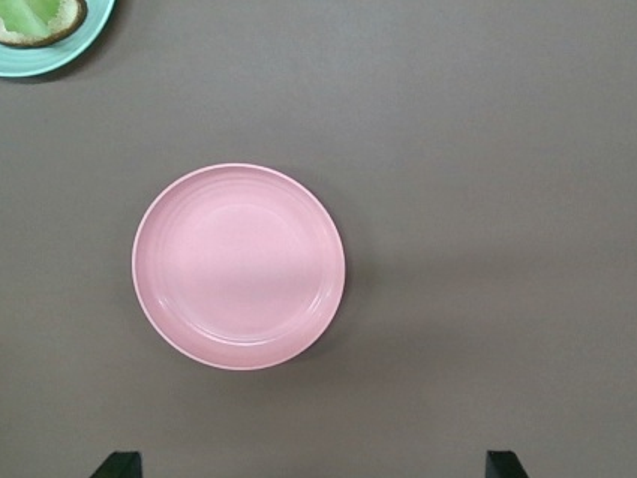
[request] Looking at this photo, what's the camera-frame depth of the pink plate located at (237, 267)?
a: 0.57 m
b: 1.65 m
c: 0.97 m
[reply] a
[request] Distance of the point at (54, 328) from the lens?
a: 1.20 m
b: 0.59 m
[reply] b
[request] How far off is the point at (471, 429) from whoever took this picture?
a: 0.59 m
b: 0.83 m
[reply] a
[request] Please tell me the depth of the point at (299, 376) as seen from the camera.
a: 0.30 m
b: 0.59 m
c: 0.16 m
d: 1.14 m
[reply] b
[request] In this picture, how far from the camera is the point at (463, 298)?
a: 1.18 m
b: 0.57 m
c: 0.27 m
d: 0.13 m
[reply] b
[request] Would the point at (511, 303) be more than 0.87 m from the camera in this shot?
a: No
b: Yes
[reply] a
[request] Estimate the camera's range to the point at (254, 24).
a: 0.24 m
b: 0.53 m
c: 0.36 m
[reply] b
